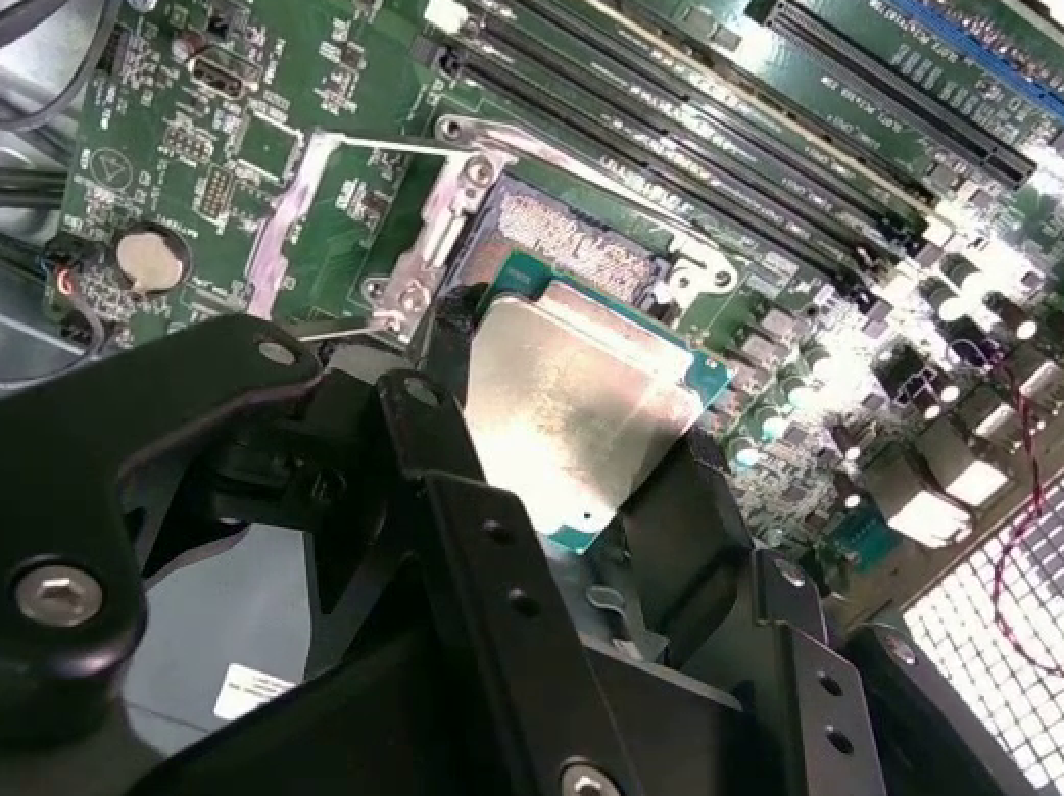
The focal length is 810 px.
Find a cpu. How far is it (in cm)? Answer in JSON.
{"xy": [572, 399], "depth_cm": 14.7}
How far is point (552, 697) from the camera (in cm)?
7.1
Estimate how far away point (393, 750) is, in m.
0.069
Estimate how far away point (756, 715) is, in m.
0.094
